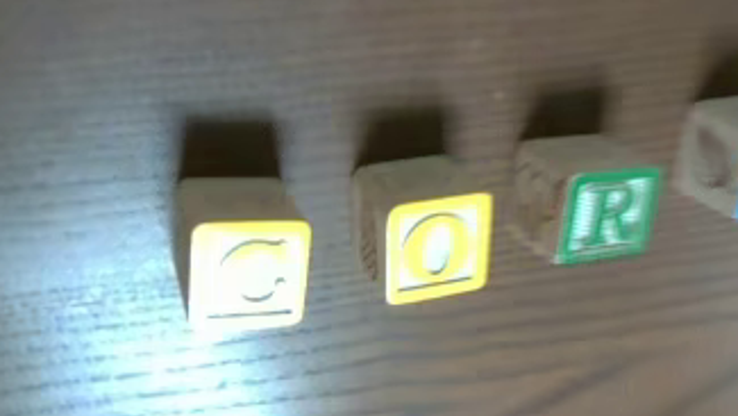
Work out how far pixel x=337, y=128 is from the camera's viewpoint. About 20.8 cm
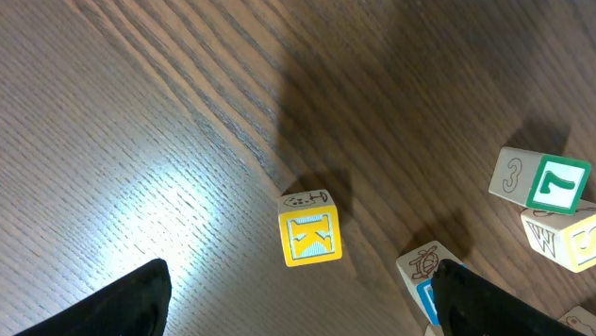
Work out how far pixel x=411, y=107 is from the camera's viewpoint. About 17.6 cm
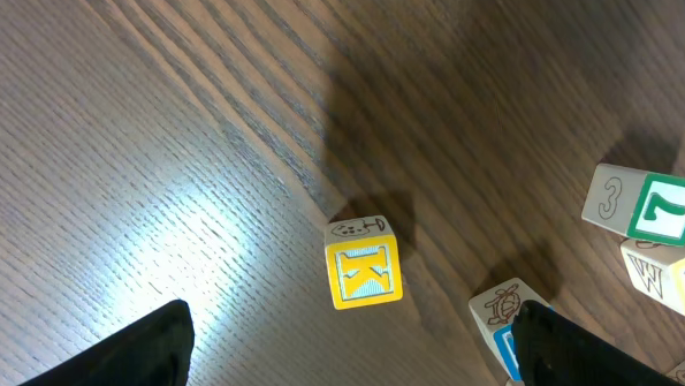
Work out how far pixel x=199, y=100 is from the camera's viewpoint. About 16.7 cm
